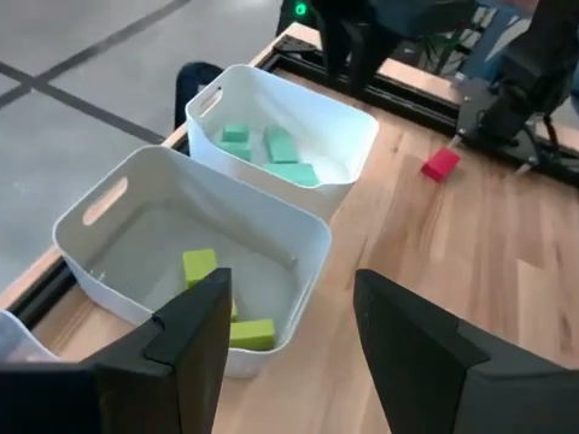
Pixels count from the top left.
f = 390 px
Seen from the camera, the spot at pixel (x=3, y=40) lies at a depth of 2.017 metres.
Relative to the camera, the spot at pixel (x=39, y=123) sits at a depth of 1.664 metres.
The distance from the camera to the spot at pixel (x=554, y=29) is 0.483 metres.
